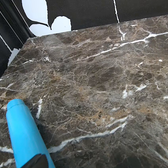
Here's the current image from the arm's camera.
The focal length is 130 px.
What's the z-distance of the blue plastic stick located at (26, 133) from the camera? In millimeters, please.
188mm
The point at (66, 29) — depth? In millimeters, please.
449mm
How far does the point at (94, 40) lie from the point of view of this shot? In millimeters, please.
344mm
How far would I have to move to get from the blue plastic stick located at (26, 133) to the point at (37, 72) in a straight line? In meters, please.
0.162m
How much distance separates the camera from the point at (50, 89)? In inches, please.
10.8in
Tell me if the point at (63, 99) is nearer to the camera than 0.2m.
no
